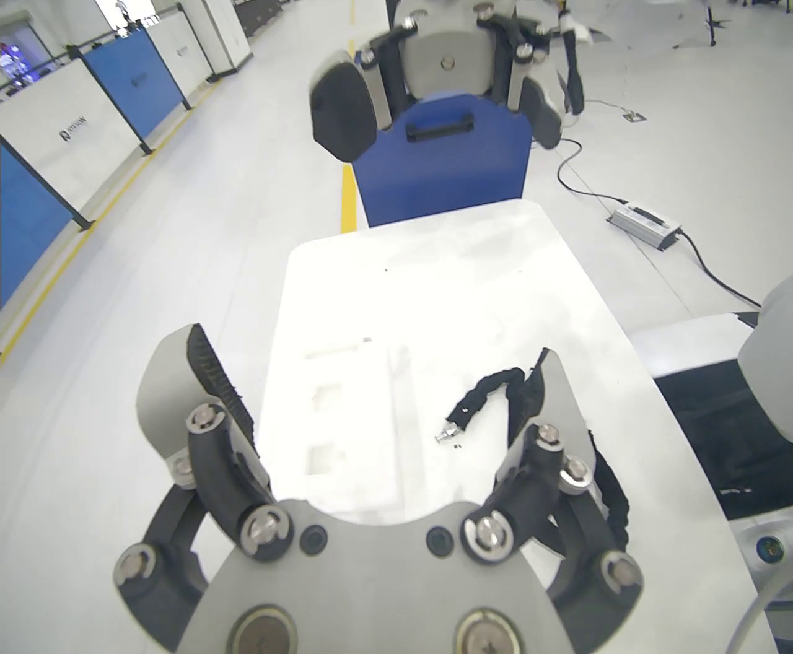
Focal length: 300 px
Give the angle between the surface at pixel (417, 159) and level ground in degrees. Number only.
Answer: 90
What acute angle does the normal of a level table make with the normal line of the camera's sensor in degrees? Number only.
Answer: 38
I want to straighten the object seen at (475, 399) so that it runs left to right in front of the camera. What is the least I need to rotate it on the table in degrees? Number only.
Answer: 36
